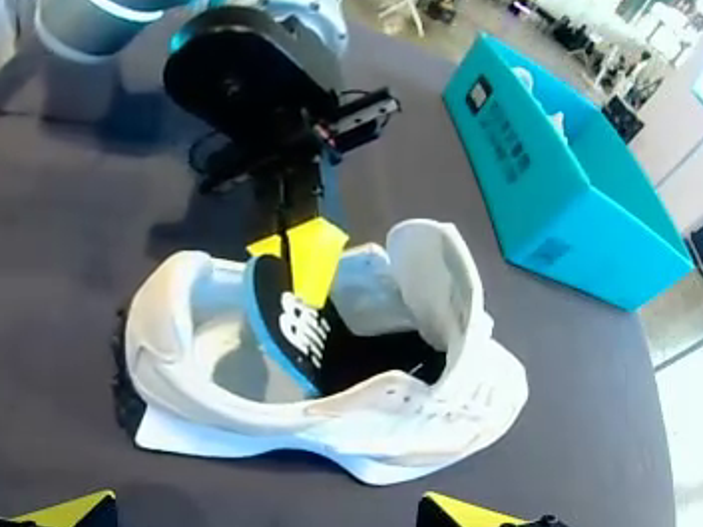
The surface at [289, 442] vs the surface at [480, 162]: is the first one nearer the camera?
=> yes
what depth is the surface at [580, 68] at
Reply in plain English.
=> From the viewpoint of this photo, the surface at [580, 68] is 5535mm away.
The surface at [323, 168] or the surface at [184, 20], which one's closer? Reply in plain English.
=> The surface at [184, 20] and the surface at [323, 168] differ in depth, and the closer of them is the surface at [323, 168].
Give an estimate of the distance between the blue-edged insole at [305, 321] and the surface at [184, 20]. Reply in plain English.
=> As the crow flies, the blue-edged insole at [305, 321] to the surface at [184, 20] is 599mm.
Depth reading at the blue-edged insole at [305, 321]? Reply in plain English.
=> In camera coordinates, the blue-edged insole at [305, 321] has a depth of 191mm.
Estimate the camera's range to the surface at [319, 140]. Reply in plain English.
=> In this image, the depth of the surface at [319, 140] is roughly 216mm.
